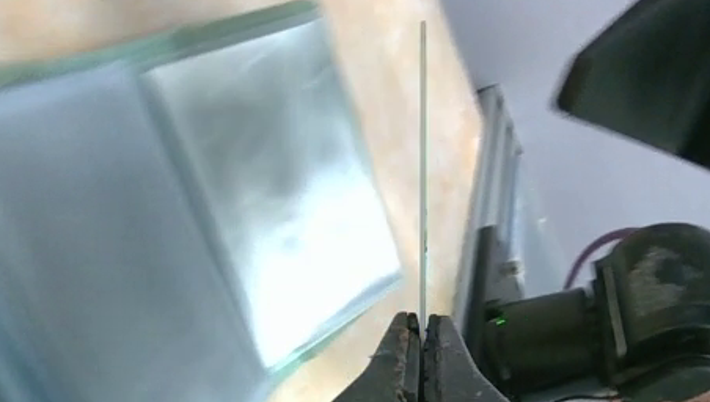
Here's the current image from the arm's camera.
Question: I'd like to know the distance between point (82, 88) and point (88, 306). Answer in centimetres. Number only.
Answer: 5.2

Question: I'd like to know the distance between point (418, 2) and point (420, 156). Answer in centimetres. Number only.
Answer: 13.9

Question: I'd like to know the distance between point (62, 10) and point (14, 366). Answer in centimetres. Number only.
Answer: 8.8

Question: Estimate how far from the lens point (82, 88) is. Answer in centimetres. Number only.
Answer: 16.4

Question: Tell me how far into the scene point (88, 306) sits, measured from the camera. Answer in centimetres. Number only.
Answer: 14.4

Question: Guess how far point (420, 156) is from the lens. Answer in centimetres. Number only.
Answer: 39.3

